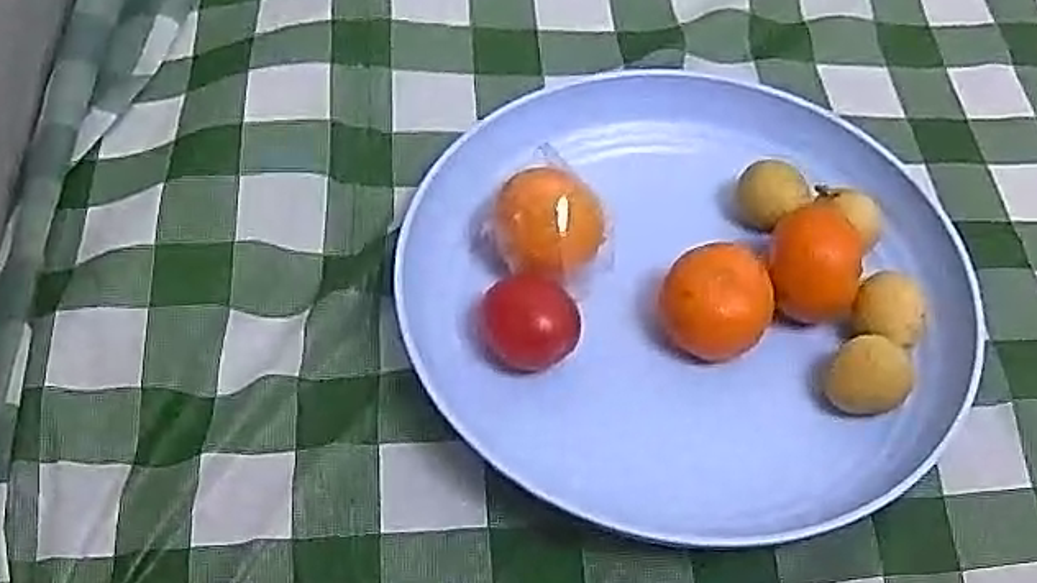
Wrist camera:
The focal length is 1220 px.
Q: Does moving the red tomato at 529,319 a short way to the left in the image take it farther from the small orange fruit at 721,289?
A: yes
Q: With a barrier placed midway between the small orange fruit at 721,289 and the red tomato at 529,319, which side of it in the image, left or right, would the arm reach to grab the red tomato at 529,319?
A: left
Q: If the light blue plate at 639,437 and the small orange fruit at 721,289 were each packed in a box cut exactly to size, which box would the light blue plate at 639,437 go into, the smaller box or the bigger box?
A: the bigger box
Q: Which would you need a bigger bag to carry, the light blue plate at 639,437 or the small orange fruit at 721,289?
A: the light blue plate
